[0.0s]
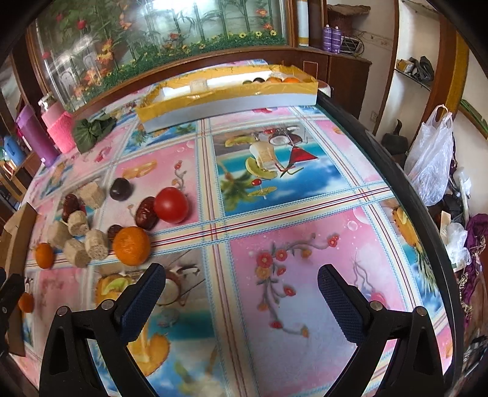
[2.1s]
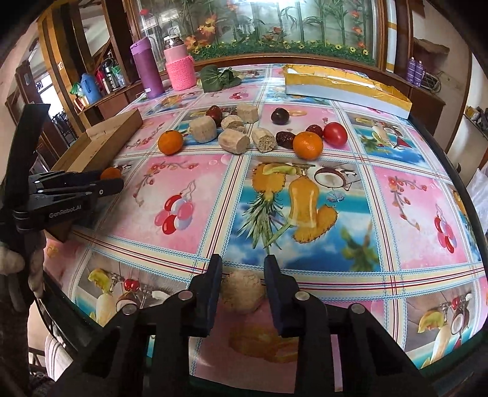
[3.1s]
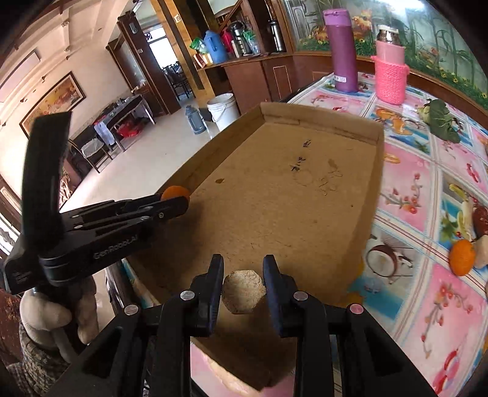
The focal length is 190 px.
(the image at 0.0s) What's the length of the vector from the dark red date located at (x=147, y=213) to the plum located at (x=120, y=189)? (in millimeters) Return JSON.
{"estimate_mm": 61}
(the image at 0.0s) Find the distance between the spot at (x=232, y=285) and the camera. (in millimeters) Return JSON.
{"estimate_mm": 126}
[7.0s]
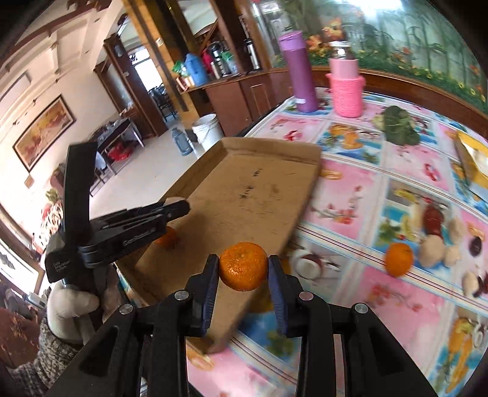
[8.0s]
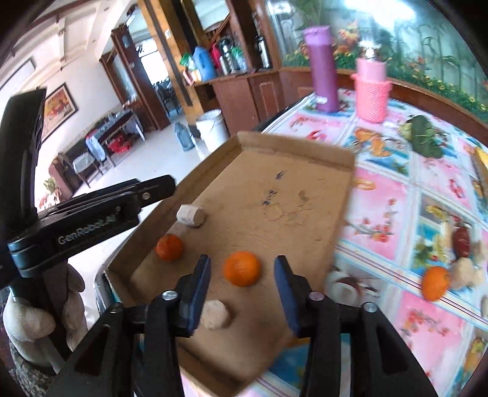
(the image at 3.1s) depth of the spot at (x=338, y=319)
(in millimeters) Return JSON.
{"estimate_mm": 64}
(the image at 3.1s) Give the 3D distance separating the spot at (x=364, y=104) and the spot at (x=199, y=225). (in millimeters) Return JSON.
{"estimate_mm": 390}
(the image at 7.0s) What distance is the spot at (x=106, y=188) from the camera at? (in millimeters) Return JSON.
{"estimate_mm": 2647}
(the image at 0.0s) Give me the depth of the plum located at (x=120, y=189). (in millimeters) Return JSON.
{"estimate_mm": 176}
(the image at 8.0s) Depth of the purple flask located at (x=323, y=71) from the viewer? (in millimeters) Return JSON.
{"estimate_mm": 299}
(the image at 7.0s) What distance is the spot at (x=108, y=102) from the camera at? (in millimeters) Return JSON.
{"estimate_mm": 3327}
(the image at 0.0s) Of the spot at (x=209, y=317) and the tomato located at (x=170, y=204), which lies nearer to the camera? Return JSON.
{"estimate": "spot at (x=209, y=317)"}
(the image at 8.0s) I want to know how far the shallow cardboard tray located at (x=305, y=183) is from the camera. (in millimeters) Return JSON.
{"estimate_mm": 237}
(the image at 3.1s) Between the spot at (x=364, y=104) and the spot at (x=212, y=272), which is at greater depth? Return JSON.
{"estimate": "spot at (x=364, y=104)"}
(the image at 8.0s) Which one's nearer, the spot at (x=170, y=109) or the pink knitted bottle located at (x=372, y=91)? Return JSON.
{"estimate": "pink knitted bottle located at (x=372, y=91)"}
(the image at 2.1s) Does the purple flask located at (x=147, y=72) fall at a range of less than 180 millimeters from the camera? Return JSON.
{"estimate": false}
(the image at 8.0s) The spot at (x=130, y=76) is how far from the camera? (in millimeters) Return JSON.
{"estimate_mm": 2333}
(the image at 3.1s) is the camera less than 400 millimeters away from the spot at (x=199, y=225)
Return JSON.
{"estimate": true}
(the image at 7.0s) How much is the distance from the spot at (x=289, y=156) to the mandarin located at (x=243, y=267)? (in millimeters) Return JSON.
{"estimate_mm": 240}
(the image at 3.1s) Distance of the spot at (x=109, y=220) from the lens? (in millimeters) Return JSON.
{"estimate_mm": 110}
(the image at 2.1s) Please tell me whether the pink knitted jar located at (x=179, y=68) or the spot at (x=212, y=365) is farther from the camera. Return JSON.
{"estimate": "pink knitted jar located at (x=179, y=68)"}
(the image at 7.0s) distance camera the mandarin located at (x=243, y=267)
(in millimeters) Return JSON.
{"estimate_mm": 107}
